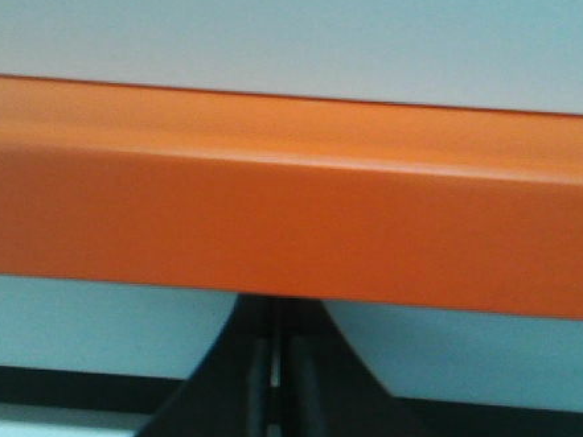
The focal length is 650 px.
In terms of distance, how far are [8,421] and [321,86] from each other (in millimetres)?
104

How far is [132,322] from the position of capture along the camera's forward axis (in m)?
0.143

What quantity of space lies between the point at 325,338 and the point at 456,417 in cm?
6.2

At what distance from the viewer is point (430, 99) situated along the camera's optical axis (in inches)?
3.61

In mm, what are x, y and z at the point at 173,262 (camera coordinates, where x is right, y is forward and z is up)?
(-15, 82, -5)

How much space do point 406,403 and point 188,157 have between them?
0.086m

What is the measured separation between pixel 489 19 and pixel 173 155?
0.146ft

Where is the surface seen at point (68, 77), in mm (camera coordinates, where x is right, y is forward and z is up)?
(-33, 95, 21)

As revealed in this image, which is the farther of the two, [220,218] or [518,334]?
[518,334]

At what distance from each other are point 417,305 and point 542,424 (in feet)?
0.266

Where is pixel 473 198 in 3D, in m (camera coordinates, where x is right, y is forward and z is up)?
(0.021, 0.077, 0.002)

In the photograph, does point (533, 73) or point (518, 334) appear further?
point (518, 334)

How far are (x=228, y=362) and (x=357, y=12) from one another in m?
0.050

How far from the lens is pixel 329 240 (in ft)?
0.264

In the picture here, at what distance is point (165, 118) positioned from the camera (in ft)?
0.284

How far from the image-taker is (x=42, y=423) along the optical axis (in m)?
0.144

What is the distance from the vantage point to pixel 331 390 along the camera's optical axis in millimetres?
84

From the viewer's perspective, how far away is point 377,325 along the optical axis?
0.443 ft

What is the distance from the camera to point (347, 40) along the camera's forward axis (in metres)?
0.087

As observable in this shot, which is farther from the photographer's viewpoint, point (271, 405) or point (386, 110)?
point (271, 405)

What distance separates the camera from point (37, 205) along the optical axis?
0.269 feet
